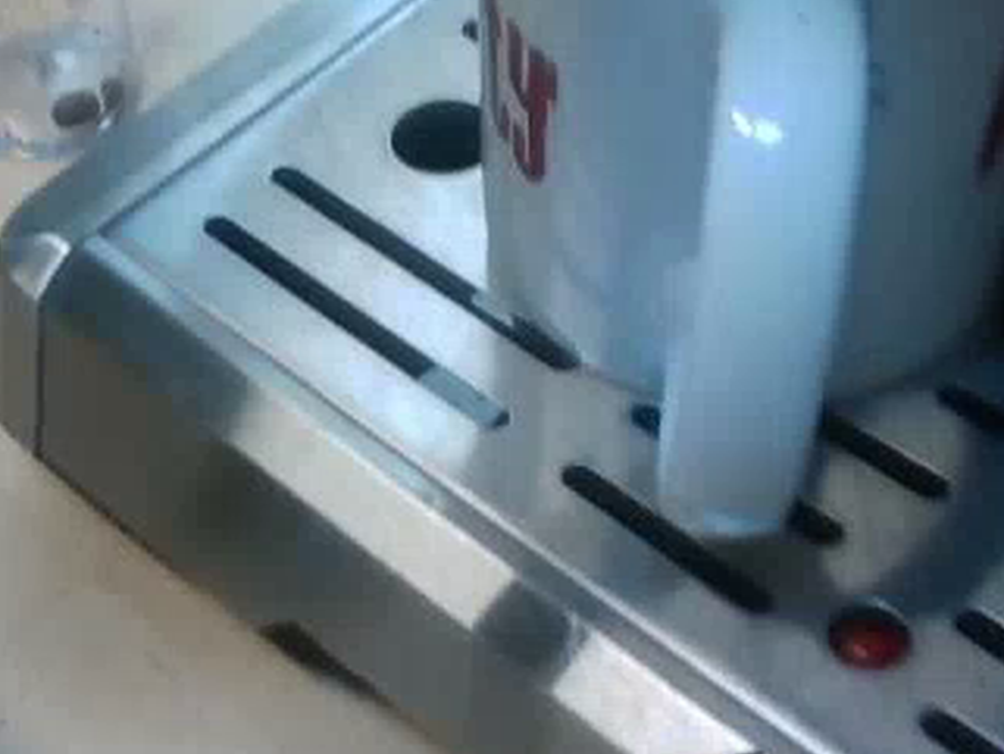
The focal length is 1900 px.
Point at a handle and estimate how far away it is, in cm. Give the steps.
Position in the image: (745, 373)
Edge pixels: (703, 232), (848, 252)
Size in the image = √((848 - 703)² + (252 - 232)²) = 146 px
Physical size ≈ 1.6 cm
Distance from the camera = focal length · physical size / size in the image = 1900 · 1.6 / 146 = 20.8 cm
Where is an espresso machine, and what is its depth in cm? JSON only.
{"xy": [892, 749], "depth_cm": 25.1}
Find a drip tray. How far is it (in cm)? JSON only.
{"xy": [261, 351], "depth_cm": 30.2}
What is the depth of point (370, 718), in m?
0.324
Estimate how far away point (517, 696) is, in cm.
27.5
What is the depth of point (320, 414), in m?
0.295
